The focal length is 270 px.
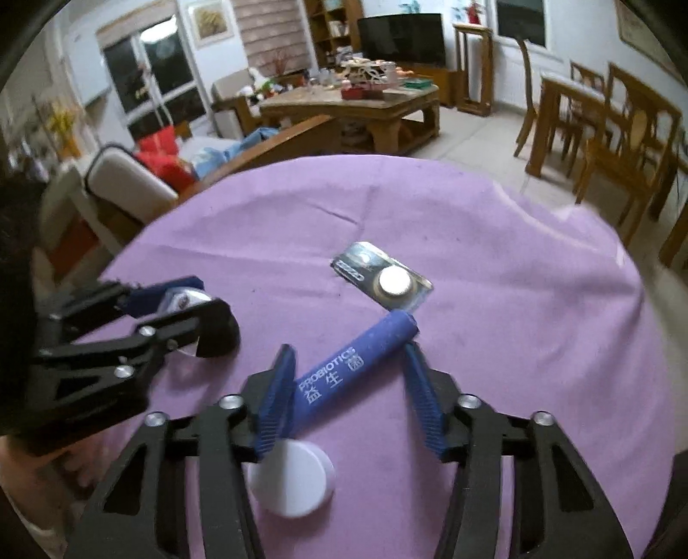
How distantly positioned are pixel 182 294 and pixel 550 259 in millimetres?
223

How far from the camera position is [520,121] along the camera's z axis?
207.4cm

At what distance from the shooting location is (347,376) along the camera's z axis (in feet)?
0.370

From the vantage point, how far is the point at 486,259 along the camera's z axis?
145 mm

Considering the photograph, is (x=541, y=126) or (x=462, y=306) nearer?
(x=462, y=306)

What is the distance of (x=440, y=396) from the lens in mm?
82

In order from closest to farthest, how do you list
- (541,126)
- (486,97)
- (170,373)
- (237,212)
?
(170,373), (237,212), (541,126), (486,97)

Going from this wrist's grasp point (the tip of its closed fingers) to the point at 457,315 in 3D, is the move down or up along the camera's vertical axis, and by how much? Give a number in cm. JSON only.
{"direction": "up", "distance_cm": 2.2}

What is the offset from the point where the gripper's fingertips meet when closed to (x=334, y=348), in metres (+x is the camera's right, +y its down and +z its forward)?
(-0.007, -0.006, 0.004)

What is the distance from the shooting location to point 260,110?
6.421 ft

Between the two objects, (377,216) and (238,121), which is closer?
(377,216)

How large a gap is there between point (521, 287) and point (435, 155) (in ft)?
6.235

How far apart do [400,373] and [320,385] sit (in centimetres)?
3.8

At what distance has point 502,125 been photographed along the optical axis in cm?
201.4

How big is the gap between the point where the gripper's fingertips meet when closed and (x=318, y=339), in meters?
0.021

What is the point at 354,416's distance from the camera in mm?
111

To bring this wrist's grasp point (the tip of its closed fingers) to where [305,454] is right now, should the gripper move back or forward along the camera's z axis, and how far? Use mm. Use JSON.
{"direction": "back", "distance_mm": 40}

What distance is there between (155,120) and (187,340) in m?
3.619

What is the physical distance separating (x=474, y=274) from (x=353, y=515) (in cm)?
14.0

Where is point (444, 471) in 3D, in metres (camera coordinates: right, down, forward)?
(0.042, 0.078, 0.089)

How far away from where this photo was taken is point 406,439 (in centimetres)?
10.1

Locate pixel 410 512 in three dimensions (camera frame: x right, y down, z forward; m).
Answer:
(0.027, 0.095, 0.081)

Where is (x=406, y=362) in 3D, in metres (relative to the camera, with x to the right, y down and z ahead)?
(0.027, 0.033, 0.115)

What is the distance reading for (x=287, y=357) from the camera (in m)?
0.109

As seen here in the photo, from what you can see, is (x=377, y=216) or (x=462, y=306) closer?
(x=462, y=306)

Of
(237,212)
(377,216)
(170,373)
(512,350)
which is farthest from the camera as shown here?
(237,212)

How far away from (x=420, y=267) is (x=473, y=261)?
0.108 feet
